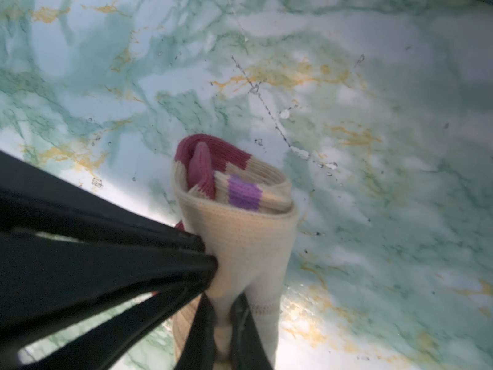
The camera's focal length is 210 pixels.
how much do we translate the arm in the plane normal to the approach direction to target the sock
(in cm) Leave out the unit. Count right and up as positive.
0.9, 4.4
